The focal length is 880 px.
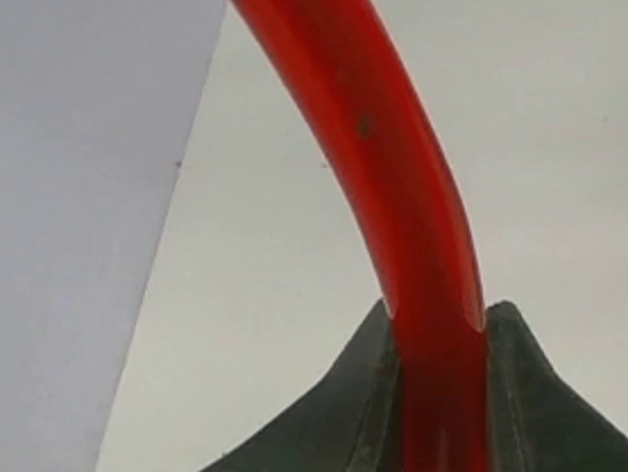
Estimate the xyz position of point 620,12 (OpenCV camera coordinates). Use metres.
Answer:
(0.145, -0.107, 0.399)

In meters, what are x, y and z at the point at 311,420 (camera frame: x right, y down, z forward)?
(0.000, 0.020, 0.095)

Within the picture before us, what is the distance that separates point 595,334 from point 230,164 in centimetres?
31.6

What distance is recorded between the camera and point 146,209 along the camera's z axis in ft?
2.118

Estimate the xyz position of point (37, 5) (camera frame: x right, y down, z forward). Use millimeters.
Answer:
(-174, -147, 594)

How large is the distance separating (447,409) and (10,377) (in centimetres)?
52.0

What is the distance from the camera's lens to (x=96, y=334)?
0.624 meters

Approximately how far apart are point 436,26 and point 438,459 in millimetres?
410

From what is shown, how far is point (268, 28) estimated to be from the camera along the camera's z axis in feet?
0.301

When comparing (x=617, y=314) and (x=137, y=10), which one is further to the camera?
(x=137, y=10)

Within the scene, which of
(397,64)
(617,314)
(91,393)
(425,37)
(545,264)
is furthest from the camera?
(91,393)

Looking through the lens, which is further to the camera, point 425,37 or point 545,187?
point 425,37

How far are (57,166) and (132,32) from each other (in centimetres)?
10.8

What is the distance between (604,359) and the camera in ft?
1.162

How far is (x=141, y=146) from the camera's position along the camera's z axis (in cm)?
64.2

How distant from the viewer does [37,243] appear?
59.7cm

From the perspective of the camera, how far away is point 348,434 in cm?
9.1

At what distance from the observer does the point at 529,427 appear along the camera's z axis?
8.9cm

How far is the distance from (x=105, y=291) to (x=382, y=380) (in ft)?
1.775

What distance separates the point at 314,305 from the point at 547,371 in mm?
398

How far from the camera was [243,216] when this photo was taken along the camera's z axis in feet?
1.906

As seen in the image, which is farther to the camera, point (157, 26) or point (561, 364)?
point (157, 26)

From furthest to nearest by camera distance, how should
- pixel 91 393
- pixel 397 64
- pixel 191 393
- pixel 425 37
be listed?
pixel 91 393 > pixel 191 393 > pixel 425 37 > pixel 397 64
